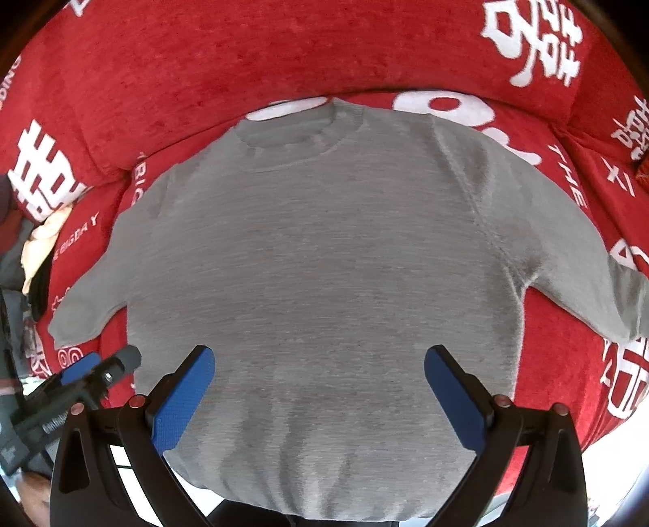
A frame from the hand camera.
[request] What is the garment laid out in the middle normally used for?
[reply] It is worn on the upper body to keep warm.
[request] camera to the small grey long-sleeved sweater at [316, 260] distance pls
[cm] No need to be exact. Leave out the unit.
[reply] 21
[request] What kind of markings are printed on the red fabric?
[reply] White characters and lettering
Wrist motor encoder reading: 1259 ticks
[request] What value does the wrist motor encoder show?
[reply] 1259 ticks
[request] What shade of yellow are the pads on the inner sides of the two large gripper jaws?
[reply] The pads on the gripper jaws are blue, not yellow.
